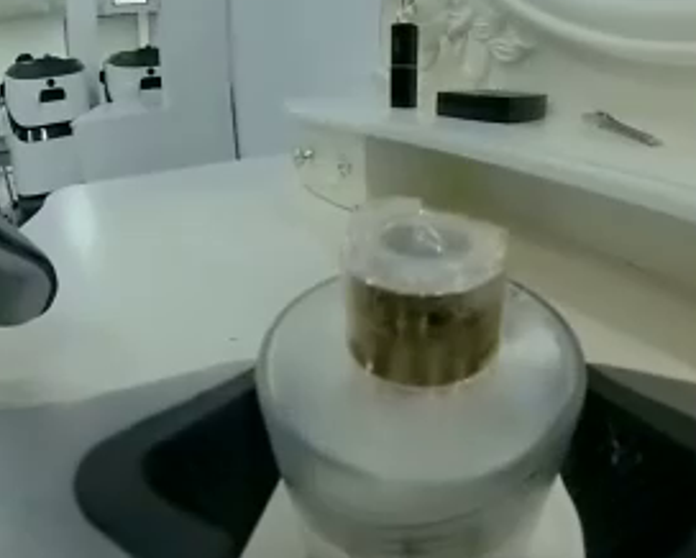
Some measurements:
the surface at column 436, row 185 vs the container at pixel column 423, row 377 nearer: container at pixel column 423, row 377
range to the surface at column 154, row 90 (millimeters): 2205
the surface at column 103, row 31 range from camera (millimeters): 2357
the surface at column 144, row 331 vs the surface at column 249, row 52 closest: surface at column 144, row 331
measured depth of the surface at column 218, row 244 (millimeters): 286
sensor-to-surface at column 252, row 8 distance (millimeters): 949
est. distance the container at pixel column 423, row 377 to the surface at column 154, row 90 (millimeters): 2745
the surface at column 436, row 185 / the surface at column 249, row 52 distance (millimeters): 1035
